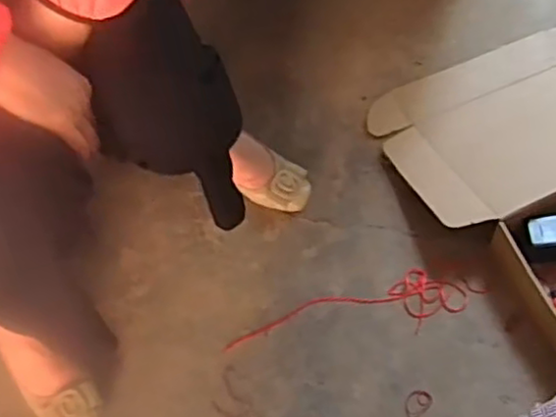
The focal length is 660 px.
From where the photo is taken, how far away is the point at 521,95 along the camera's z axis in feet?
3.661

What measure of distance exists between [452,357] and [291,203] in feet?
1.130

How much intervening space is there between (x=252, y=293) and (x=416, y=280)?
242 millimetres

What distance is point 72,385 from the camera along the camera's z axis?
90.4 cm

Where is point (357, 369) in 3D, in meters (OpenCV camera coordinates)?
(0.112, 0.228, 0.912)

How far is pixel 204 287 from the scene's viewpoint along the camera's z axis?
98.8 centimetres

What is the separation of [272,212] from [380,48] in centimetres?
34.0

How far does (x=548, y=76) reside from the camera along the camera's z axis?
112.1 cm

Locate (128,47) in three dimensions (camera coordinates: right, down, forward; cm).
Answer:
(-13.8, -14.7, 67.9)

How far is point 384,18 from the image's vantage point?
1.159 metres

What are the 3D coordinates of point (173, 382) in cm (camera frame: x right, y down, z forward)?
(-14.5, 24.4, 92.3)

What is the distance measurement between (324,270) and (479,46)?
0.494 meters

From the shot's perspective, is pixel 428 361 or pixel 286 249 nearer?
pixel 428 361

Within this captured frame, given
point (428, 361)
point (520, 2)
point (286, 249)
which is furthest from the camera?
point (520, 2)

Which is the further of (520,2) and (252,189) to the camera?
(520,2)

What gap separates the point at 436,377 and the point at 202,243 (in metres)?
0.402

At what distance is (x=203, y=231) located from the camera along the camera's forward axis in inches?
40.72

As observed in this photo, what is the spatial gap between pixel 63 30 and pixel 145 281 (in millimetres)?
438

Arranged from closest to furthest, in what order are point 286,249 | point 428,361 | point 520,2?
1. point 428,361
2. point 286,249
3. point 520,2

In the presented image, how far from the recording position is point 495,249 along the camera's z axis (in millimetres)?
923

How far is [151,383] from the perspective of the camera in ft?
3.039

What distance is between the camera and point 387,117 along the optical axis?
3.640ft
